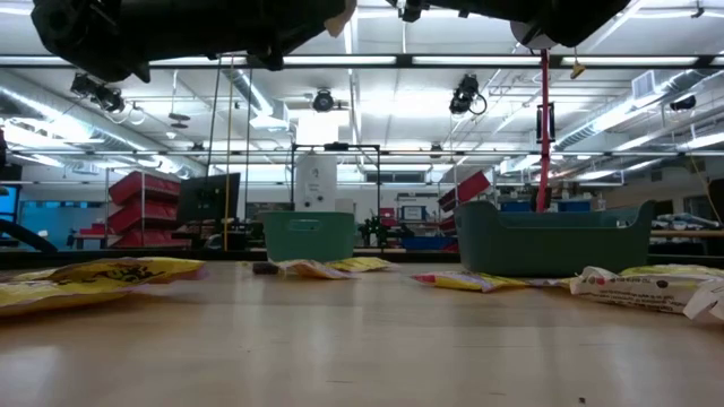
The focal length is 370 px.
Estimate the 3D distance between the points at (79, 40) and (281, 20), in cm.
18.6
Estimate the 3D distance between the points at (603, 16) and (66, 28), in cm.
48.6
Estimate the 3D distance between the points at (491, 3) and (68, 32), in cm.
38.8
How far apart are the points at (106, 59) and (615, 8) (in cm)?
48.0
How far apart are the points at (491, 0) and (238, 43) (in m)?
0.25
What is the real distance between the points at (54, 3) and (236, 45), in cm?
15.9
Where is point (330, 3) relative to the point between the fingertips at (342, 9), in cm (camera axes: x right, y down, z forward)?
-1.0, 0.3, -1.7
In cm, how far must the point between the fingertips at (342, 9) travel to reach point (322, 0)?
2.7
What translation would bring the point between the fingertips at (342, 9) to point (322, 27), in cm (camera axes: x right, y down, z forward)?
-2.1, 1.4, 0.9
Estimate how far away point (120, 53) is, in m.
0.34
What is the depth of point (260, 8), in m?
0.28
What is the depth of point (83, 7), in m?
0.33
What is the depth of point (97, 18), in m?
0.34
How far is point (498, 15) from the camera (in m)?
0.36
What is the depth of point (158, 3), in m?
0.34
